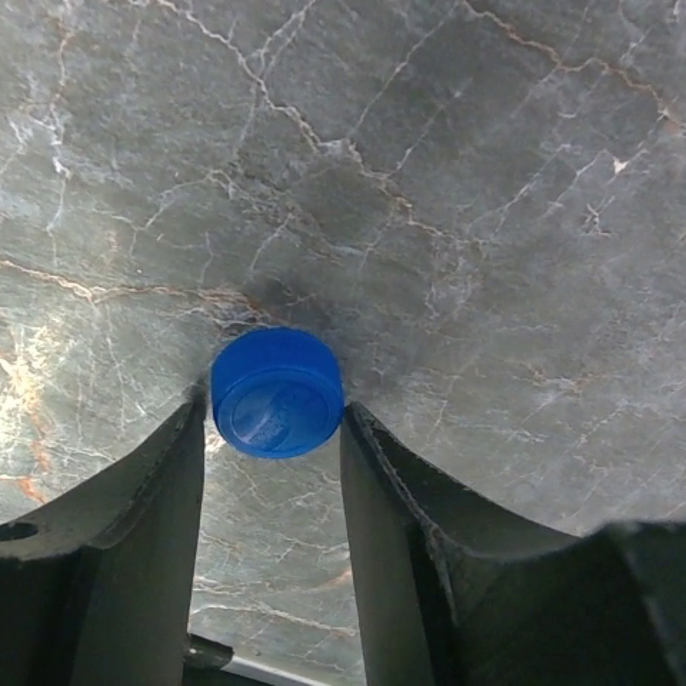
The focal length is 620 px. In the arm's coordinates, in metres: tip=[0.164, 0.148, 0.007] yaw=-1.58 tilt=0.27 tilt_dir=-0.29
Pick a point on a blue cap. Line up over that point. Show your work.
Blue cap: at (275, 375)
Where the gripper would land: (271, 414)
Gap right in the picture ~ 0.000 m
Gap up in the picture ~ 0.022 m
Picture right, in the arm's axes = (cos(yaw), sin(yaw)) = (cos(-1.58), sin(-1.58)) = (-0.009, -1.000)
Picture up, in the arm's axes = (-sin(yaw), cos(yaw)) = (1.000, -0.009)
Move = gap right * picture right + gap up * picture up = 0.000 * (-0.009, -1.000) + 0.022 * (1.000, -0.009) = (0.022, 0.000) m
Goal = tip + move = (0.164, 0.148) + (0.022, 0.000) = (0.186, 0.148) m
Length of the move = sqrt(0.022**2 + 0.000**2) = 0.022 m
Lined up before the move (within 0.02 m)? 0.022 >= 0.02, so no
